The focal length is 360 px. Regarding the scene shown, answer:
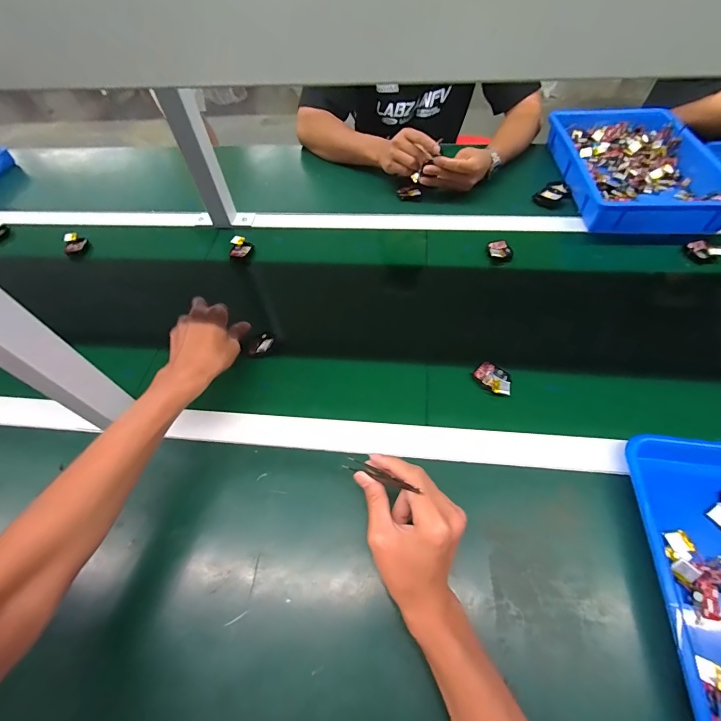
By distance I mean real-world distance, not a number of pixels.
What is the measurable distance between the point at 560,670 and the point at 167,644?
36.4 centimetres

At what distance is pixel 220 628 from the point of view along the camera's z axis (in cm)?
34.5

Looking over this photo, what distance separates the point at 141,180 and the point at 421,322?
100.4 cm

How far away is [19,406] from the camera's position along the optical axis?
0.675 meters

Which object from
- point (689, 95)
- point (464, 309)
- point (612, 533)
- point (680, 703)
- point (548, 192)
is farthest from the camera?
point (464, 309)

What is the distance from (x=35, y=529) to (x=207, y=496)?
0.575 ft

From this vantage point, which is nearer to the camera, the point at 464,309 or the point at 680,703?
the point at 680,703

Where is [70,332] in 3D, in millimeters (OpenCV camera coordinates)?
(-576, -56, 711)

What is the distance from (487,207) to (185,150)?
1.806ft

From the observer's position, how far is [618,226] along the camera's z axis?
61.3cm

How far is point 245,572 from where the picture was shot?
1.226 feet

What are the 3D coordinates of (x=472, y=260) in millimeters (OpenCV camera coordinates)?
(197, -176, 629)

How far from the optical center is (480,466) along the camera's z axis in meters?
0.417

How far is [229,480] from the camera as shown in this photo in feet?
1.437

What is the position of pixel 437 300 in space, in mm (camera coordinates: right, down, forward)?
(286, -223, 1331)

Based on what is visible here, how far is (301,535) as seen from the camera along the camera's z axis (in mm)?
389

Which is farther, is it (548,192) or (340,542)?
(548,192)

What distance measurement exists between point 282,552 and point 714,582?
0.417 metres

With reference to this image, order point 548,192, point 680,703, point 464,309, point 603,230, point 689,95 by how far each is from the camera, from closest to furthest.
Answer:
point 680,703
point 603,230
point 548,192
point 689,95
point 464,309

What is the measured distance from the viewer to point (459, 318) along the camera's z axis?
131.6cm

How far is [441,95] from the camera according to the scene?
2.751 ft

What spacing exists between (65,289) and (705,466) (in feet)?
3.302

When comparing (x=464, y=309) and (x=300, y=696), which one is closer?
(x=300, y=696)
